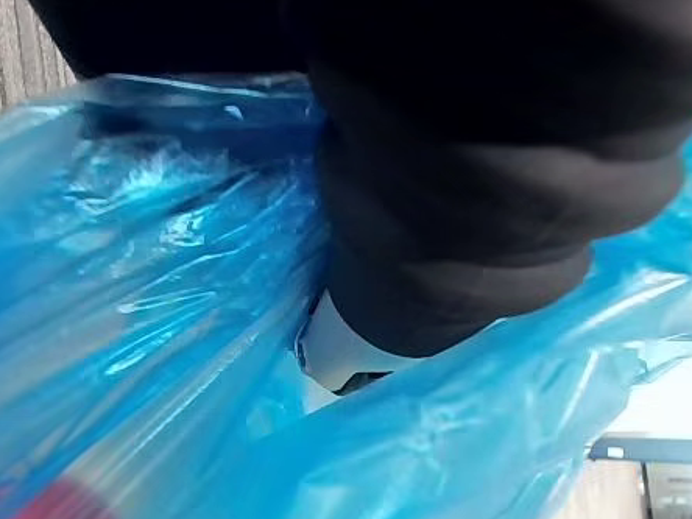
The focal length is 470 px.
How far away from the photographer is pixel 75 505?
0.113 m

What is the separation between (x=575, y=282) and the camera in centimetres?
8.4

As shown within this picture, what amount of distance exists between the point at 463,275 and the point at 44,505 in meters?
0.118

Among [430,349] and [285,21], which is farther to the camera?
[430,349]

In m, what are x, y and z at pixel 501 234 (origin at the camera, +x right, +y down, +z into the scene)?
(0.024, -0.004, 0.074)

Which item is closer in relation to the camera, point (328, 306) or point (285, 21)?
point (285, 21)

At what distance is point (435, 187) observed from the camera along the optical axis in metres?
0.071

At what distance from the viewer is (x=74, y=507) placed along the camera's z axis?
0.113 m

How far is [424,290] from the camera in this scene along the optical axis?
81 mm

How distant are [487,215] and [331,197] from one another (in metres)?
0.026

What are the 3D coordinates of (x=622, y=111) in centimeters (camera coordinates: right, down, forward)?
(5.5, -2.9, 9.7)

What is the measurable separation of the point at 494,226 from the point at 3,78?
83.6cm

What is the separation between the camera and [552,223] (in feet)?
0.237

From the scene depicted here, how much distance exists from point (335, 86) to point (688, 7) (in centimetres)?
6.9

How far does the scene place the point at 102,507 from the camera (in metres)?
0.112

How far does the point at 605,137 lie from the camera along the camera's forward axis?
0.085m

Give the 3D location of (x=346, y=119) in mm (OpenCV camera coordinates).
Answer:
(0, -19, 68)

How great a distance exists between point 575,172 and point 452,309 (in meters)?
0.029

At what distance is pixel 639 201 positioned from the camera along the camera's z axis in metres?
0.072

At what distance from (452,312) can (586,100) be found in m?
0.052
